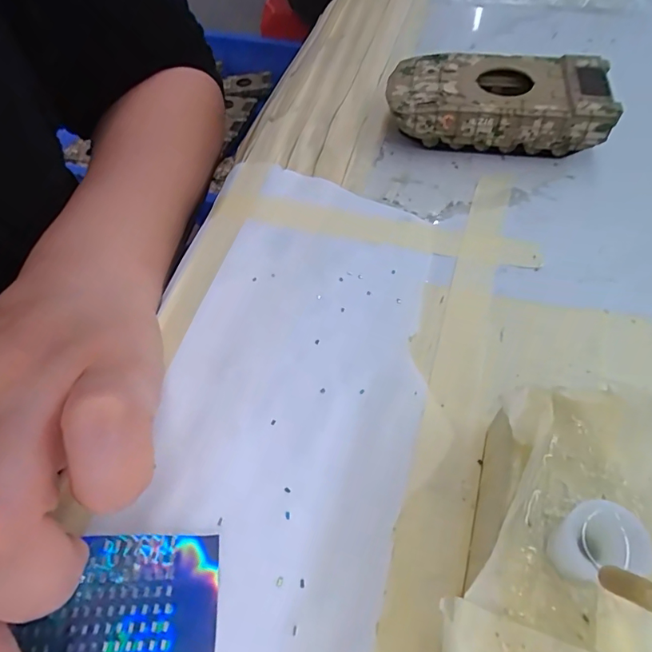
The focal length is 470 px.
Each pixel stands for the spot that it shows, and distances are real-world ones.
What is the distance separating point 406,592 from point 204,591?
5.4 cm

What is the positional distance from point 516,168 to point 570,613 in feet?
0.613

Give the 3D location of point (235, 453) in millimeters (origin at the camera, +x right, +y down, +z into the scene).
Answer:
(-29, 40, 150)

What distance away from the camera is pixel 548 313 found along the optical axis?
0.173 m

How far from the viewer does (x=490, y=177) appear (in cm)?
21.6

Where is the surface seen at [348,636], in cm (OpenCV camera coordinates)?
(0.6, 8.0, 12.1)

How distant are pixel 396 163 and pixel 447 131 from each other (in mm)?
26

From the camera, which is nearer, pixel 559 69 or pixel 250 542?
pixel 250 542

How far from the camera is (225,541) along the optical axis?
13.4 centimetres

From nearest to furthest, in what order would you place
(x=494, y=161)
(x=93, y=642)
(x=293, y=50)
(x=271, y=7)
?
1. (x=93, y=642)
2. (x=494, y=161)
3. (x=293, y=50)
4. (x=271, y=7)

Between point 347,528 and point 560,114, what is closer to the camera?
point 347,528

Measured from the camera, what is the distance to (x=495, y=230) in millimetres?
201

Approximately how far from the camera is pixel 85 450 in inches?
3.79

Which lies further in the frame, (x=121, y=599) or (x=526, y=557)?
(x=121, y=599)

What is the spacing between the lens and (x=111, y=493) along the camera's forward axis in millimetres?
99

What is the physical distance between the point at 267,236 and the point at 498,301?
0.097 m

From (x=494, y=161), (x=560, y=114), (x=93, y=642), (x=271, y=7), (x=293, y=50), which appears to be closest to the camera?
(x=93, y=642)

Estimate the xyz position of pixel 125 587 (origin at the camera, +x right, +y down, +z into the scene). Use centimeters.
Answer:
(-5.4, 7.1, 12.8)

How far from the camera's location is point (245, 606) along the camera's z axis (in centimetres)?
12.6

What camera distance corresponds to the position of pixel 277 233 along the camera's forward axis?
20.1 cm

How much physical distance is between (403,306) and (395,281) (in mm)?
12

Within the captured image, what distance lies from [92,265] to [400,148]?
150 millimetres

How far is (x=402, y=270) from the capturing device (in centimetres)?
18.8
